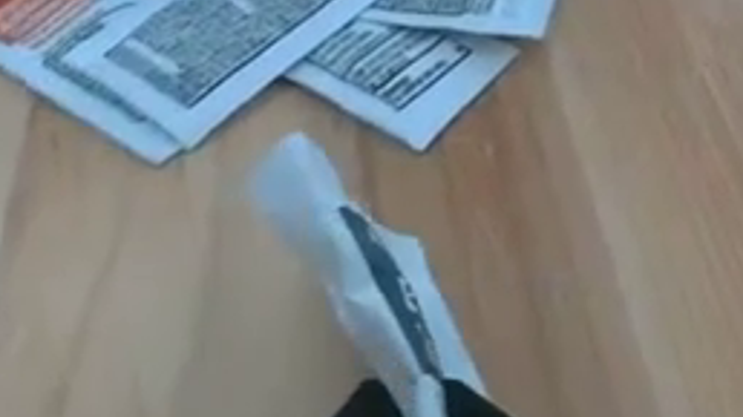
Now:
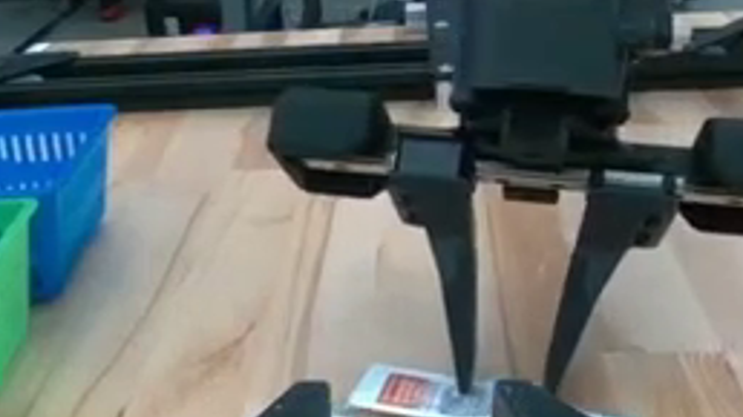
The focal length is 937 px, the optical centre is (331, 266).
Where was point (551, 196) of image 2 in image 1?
out of view
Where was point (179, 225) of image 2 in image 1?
out of view
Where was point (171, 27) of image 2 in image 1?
out of view
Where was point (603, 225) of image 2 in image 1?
out of view
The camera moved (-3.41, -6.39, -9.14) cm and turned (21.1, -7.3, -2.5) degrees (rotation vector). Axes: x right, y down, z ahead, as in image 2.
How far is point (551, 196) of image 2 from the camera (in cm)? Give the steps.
In image 1: out of view, so can't triangulate
Depth: about 34.1 cm
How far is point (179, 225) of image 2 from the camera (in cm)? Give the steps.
In image 1: out of view, so can't triangulate
Depth: about 47.1 cm
